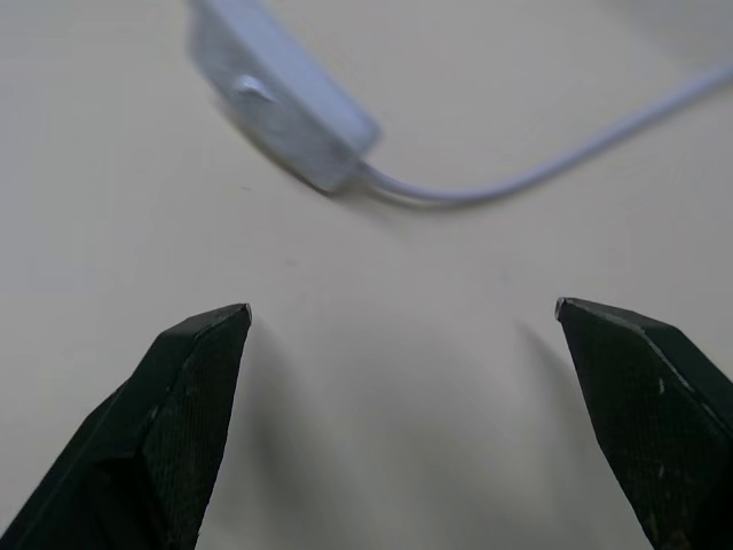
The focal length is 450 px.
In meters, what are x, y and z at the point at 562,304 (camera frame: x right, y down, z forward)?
(0.046, 0.007, 0.103)

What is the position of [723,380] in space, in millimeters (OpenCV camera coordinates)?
(51, 15, 63)

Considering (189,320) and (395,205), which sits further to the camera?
(395,205)

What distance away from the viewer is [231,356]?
90mm

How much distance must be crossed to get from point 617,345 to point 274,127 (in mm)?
97

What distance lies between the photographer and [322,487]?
10.0cm

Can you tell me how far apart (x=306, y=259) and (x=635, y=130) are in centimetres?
12.5

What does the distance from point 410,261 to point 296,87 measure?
0.179ft

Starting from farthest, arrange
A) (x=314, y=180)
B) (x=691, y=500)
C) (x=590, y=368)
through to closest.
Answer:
(x=314, y=180) > (x=590, y=368) > (x=691, y=500)

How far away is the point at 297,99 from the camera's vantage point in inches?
4.36

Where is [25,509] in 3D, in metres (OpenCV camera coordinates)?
(-0.040, 0.028, 0.054)

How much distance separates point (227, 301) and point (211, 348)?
38 millimetres

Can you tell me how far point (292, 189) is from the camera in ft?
0.43

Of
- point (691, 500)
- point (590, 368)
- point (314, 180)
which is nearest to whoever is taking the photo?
point (691, 500)

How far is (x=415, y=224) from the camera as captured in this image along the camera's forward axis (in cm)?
13.3

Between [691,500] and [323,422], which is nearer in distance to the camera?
[691,500]

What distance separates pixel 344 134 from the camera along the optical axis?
11.1cm

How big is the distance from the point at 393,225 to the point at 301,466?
69 millimetres

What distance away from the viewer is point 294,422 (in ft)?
0.34

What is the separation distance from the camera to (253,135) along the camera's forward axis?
0.447ft

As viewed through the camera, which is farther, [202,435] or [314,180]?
[314,180]

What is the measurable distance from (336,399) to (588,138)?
120 mm

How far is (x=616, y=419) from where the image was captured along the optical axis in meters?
0.08
